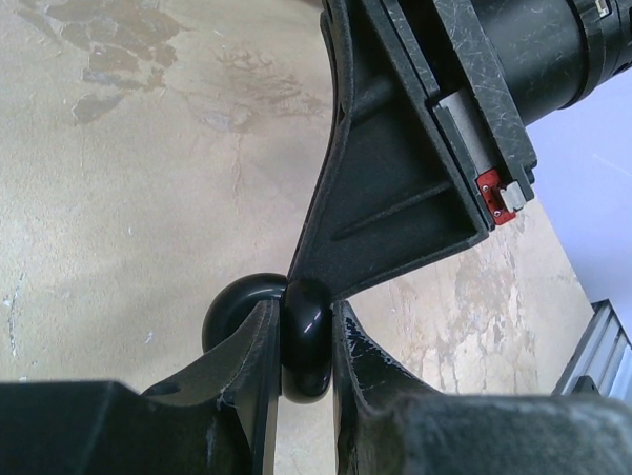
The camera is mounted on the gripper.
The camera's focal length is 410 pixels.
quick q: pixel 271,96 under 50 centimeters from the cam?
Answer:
yes
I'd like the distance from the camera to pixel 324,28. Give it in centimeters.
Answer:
16.3 centimeters
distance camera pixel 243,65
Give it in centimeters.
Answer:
32.3 centimeters
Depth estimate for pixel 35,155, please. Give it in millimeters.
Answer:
210 millimeters
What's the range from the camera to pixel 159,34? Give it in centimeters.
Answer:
28.3 centimeters
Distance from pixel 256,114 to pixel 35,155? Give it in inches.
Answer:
5.9 inches
